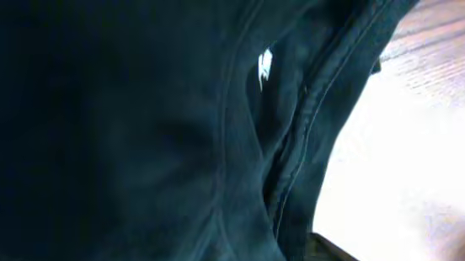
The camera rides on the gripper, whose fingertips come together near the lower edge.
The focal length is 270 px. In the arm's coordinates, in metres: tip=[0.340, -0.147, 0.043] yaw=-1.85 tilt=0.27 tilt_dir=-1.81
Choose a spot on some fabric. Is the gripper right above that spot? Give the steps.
Fabric: at (131, 171)
Going straight down, the gripper lands at: (187, 188)
Offset right in the picture ≈ -0.024 m
Offset up in the picture ≈ 0.012 m
Picture right, in the arm's axes = (cos(yaw), sin(yaw)) = (cos(-1.85), sin(-1.85)) = (-0.276, -0.961)
Picture up, in the arm's axes = (-sin(yaw), cos(yaw)) = (0.961, -0.276)
Move = offset right × picture right + offset up × picture up = -0.024 × (-0.276, -0.961) + 0.012 × (0.961, -0.276) = (0.018, 0.020) m
Target = tip + move = (0.340, -0.147) + (0.018, 0.020) = (0.358, -0.127) m
Distance to move = √(0.018² + 0.020²) = 0.027 m
Lined up (within 0.02 m)? 0.027 ≥ 0.02, so no
